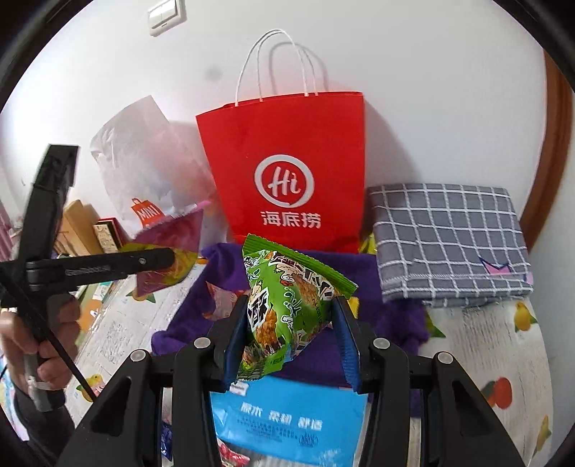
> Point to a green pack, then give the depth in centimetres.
(x=288, y=309), 8.9 cm
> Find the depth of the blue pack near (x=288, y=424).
15.3 cm from the camera.
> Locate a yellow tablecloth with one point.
I'd need a view that shows the yellow tablecloth, and this one doesn't.
